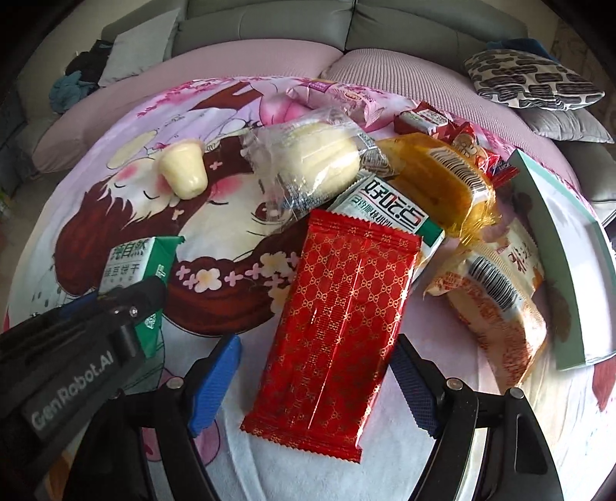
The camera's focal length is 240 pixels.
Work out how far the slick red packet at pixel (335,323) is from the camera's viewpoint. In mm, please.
105
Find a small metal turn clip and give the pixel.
not found
